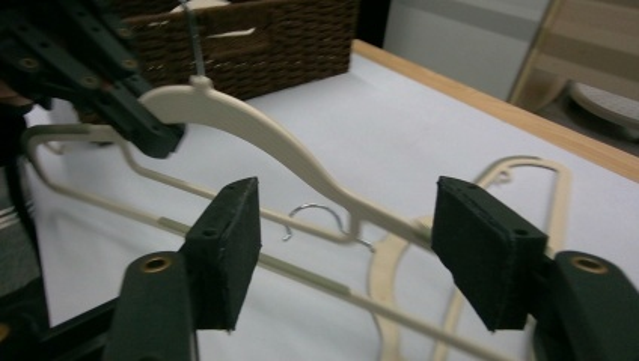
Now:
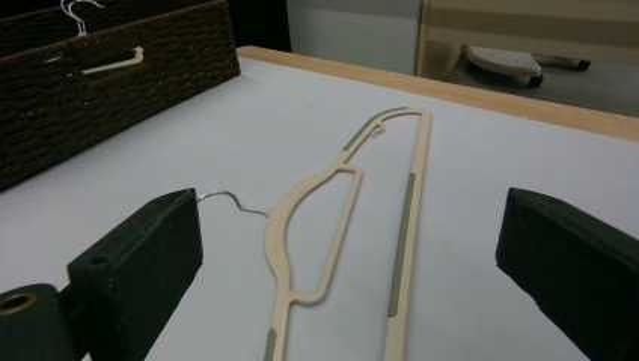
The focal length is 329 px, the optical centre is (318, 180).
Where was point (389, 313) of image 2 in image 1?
out of view
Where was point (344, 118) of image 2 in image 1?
[463, 151]
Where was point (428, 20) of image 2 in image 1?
[542, 46]
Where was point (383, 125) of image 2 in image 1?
[510, 173]
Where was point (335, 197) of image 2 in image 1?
hidden
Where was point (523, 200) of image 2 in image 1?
on the gripper
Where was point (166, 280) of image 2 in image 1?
on the gripper
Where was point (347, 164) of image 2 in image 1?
hidden
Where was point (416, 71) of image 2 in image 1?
[510, 98]
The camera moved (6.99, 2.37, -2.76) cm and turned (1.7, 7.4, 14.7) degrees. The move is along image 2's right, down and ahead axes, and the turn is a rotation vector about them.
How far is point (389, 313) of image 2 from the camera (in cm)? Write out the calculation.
Same point in image 1: out of view, so can't triangulate
Depth by eye ≈ 21.2 cm
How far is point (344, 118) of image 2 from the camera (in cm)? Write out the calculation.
Same point in image 1: (463, 151)
Lens distortion: small
Without the rotation = (463, 151) rotated by (-1.7, -7.4, -14.7) degrees = (405, 133)
Parallax in x = 405 − 344 = 61 px
Pixels from centre = 405 − 318 = 87 px
Depth = (focal length × move right − pixels from centre × move ahead) ÷ parallax = (329 × 6.99 − 87 × (-2.76)) ÷ 61 = (2299.71 − (-240.12)) ÷ 61 = 2539.83 ÷ 61 = 41.6 cm
